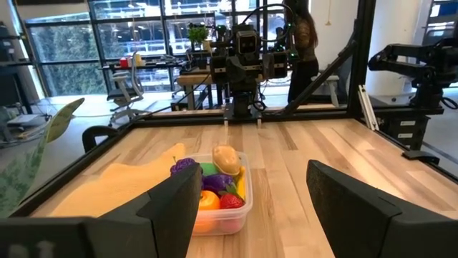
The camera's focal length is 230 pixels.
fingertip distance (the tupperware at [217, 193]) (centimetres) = 24
